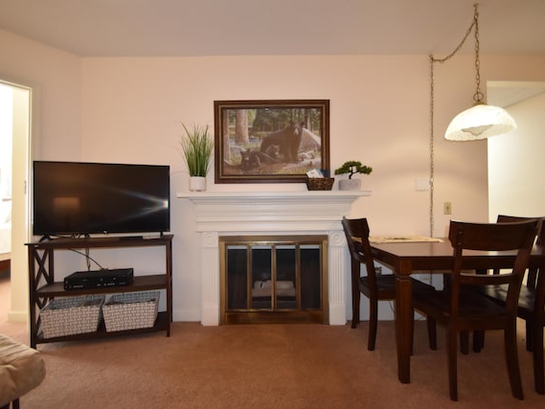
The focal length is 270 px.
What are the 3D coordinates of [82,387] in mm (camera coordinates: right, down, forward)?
(-1077, 1040, 1550)

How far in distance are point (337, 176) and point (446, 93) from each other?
127 cm

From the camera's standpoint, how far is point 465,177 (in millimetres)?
2496

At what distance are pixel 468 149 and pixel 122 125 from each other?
3.16 meters

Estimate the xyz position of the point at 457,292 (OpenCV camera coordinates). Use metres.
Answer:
(0.93, 0.44, 1.37)

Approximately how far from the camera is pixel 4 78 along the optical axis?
2.11 meters

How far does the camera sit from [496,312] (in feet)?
4.58

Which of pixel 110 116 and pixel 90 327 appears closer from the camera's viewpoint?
pixel 90 327

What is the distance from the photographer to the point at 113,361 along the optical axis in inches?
70.8

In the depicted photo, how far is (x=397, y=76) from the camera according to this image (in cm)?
248

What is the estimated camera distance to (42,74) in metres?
2.29

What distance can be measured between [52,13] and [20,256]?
2.00 m

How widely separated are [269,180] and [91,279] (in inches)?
61.8

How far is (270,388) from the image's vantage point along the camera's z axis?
1.51m

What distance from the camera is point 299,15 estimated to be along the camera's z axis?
1957 millimetres

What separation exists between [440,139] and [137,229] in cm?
275

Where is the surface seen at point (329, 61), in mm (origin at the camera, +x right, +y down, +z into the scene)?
(515, -1296, 2474)

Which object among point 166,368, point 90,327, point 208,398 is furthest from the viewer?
point 90,327

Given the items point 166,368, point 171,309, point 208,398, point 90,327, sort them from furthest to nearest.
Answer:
point 171,309
point 90,327
point 166,368
point 208,398

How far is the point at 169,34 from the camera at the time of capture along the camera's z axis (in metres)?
2.14

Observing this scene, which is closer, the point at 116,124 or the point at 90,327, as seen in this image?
the point at 90,327

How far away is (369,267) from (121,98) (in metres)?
2.52

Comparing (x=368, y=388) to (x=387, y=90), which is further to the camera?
(x=387, y=90)
